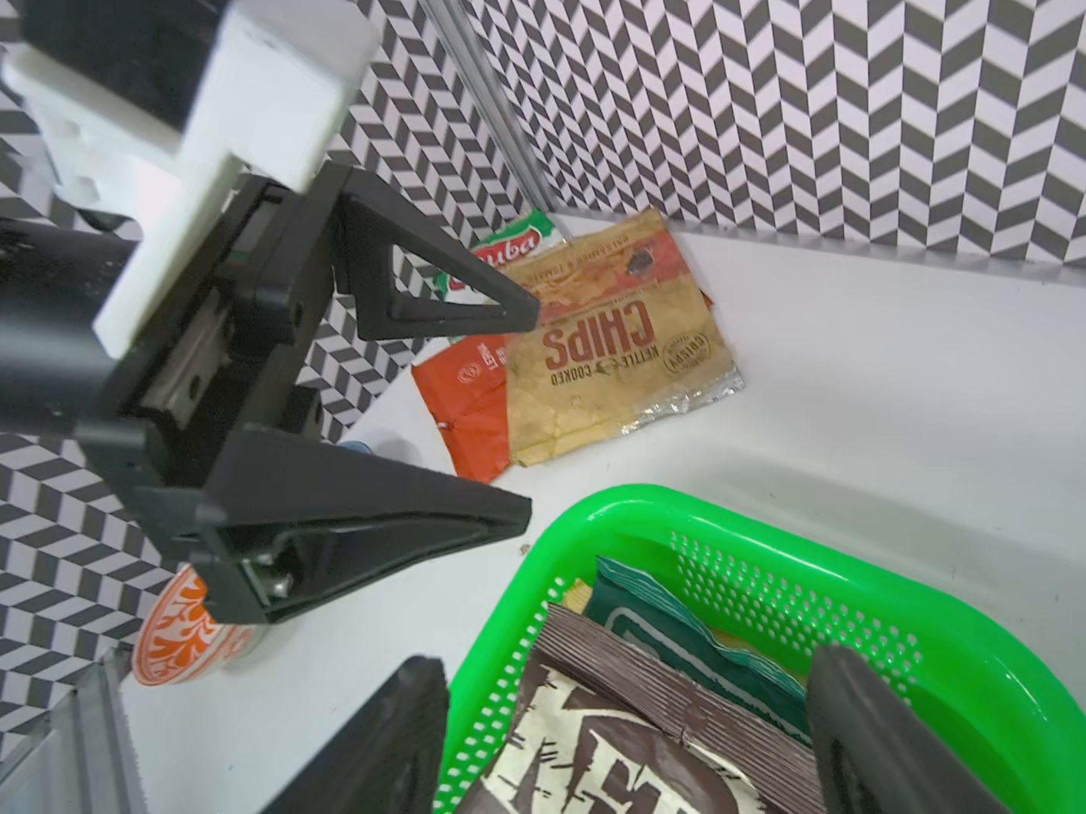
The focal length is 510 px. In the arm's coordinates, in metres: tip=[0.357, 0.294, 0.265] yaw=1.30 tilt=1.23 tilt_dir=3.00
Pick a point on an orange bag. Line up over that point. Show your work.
Orange bag: at (470, 404)
Where the gripper would land: (745, 783)
Gap right in the picture ≈ -0.228 m
Gap up in the picture ≈ 0.305 m
Picture right, in the arm's axes = (cos(yaw), sin(yaw)) = (cos(1.30), sin(1.30)) = (0.267, 0.964)
Picture up, in the arm's axes = (-sin(yaw), cos(yaw)) = (-0.964, 0.267)
Move = gap right × picture right + gap up × picture up = -0.228 × (0.267, 0.964) + 0.305 × (-0.964, 0.267) = (-0.355, -0.138) m
Goal = tip + move = (0.357, 0.294) + (-0.355, -0.138) = (0.002, 0.156) m
Distance to move = √((-0.355)² + (-0.138)²) = 0.381 m
Lined up before moving (within 0.02 m)? 0.381 ≥ 0.02, so no
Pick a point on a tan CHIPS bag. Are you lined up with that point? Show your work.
Tan CHIPS bag: at (616, 355)
Where the gripper would land: (745, 783)
Gap right in the picture ≈ -0.070 m
Gap up in the picture ≈ 0.314 m
Picture right, in the arm's axes = (cos(yaw), sin(yaw)) = (cos(1.30), sin(1.30)) = (0.267, 0.964)
Picture up, in the arm's axes = (-sin(yaw), cos(yaw)) = (-0.964, 0.267)
Move = gap right × picture right + gap up × picture up = -0.070 × (0.267, 0.964) + 0.314 × (-0.964, 0.267) = (-0.321, 0.016) m
Goal = tip + move = (0.357, 0.294) + (-0.321, 0.016) = (0.036, 0.310) m
Distance to move = √((-0.321)² + 0.016²) = 0.321 m
Lined up (within 0.02 m)? 0.321 ≥ 0.02, so no
